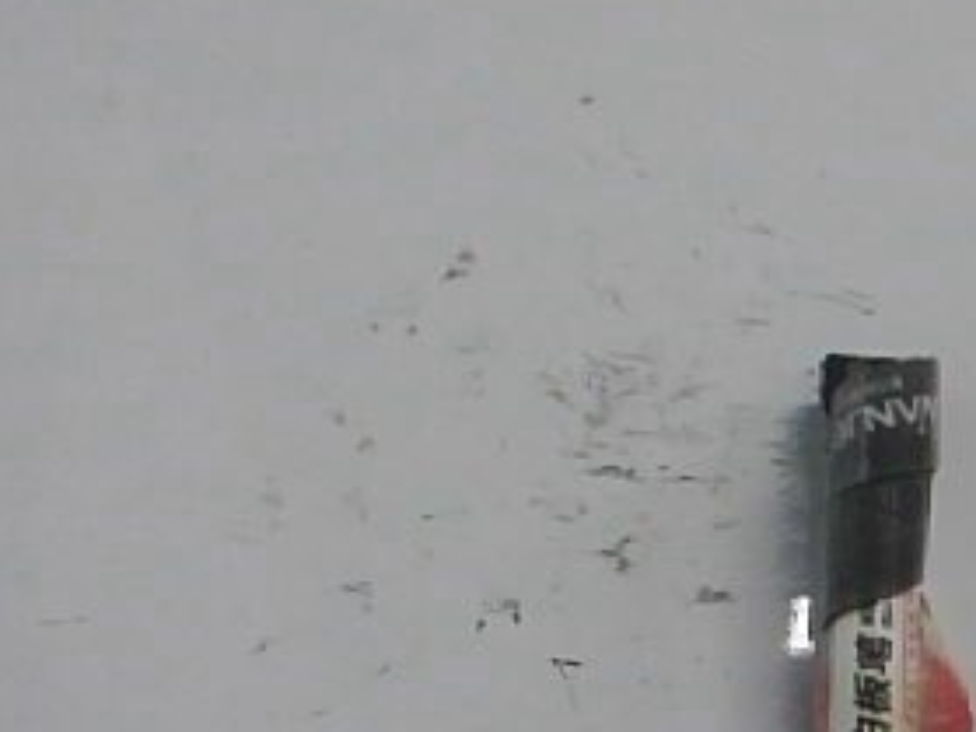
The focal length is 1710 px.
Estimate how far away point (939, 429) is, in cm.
33.1
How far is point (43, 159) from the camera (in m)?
0.34
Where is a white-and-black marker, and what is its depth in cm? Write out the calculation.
Pixel: (879, 401)
Edges: (827, 688), (918, 688)
Apparent size = 918 - 827 = 91 px
Actual size ≈ 1.6 cm
Depth = focal length * actual size / apparent size = 1710 * 1.6 / 91 = 30.1 cm
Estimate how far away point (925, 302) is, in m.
0.33
